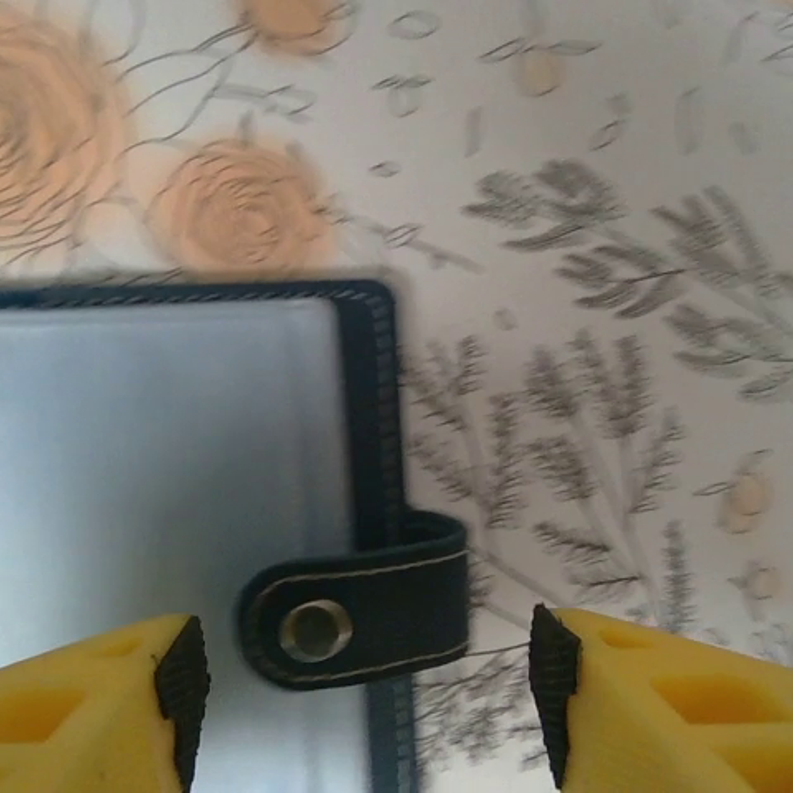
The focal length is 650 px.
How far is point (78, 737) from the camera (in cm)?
6.1
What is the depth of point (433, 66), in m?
0.119
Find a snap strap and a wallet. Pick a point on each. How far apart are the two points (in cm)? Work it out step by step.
Snap strap: pixel (374, 615), depth: about 10.9 cm
Wallet: pixel (65, 463), depth: about 10.7 cm
Gap in the image plane: about 5.8 cm
Depth gap = 10.9 - 10.7 = 0.2 cm
Total distance = sqrt(gap in the image plane^2 + depth gap^2) = sqrt(5.8^2 + 0.2^2) = 5.8 cm
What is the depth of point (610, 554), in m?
0.131
